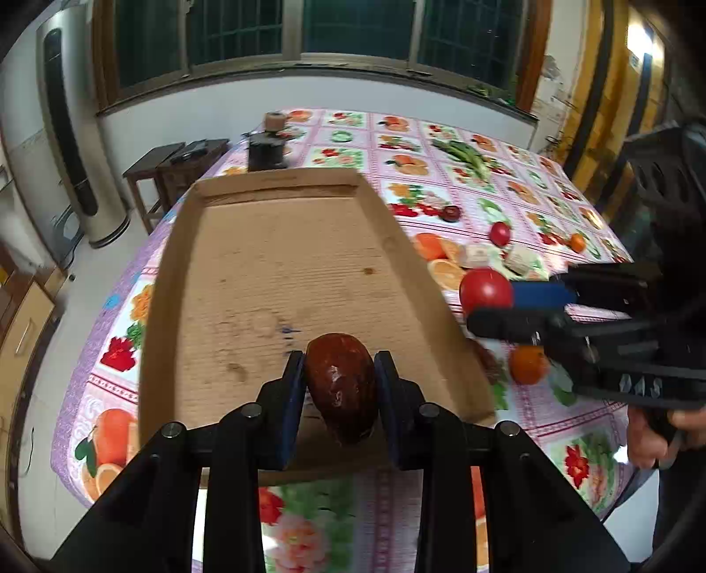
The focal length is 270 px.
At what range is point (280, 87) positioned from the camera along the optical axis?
1083 mm

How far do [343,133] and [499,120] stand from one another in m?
1.204

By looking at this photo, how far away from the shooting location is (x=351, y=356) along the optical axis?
0.108 meters

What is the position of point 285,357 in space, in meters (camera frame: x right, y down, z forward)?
(-0.037, 0.048, 0.182)

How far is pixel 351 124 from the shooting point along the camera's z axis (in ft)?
1.851

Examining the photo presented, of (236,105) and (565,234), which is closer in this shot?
(565,234)

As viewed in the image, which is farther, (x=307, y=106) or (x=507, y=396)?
(x=307, y=106)

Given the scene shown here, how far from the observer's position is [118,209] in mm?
1355

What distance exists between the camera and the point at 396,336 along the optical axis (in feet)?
0.669

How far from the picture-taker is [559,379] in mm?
183

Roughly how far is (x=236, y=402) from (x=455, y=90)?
1.539 m

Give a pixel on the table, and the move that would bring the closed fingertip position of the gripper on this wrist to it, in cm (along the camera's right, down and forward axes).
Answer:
(441, 146), offset (22.6, -34.7, 37.6)

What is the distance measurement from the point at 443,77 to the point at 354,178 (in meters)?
1.337

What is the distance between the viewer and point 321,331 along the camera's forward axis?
19.9 cm

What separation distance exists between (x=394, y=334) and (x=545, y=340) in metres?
0.125

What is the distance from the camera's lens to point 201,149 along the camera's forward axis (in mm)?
1107

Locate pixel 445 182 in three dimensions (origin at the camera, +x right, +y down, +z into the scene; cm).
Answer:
(17.4, -17.3, 39.7)
